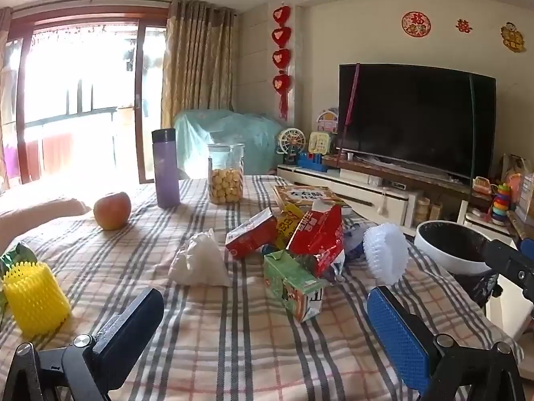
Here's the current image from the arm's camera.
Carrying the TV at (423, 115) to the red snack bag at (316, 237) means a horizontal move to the left in the frame.
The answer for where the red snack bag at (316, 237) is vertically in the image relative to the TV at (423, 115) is down.
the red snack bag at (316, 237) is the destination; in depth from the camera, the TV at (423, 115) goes closer
